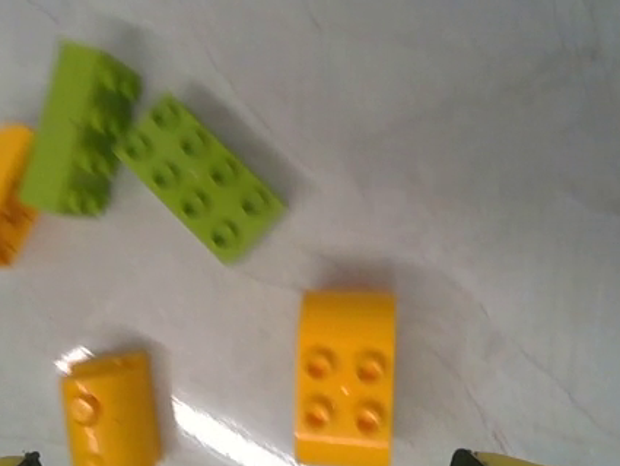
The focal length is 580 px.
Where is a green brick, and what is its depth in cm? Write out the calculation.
Position in the image: (175, 155)
Opposite edges: (141, 121), (259, 239)
Span in the image = √((259 - 141)² + (239 - 121)²) = 167 px
True span ≈ 6.4 cm
Distance from the camera = focal length · true span / span in the image = 580 · 6.4 / 167 = 22.2 cm
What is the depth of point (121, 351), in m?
0.246
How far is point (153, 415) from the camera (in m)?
0.239
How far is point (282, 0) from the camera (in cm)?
22.2
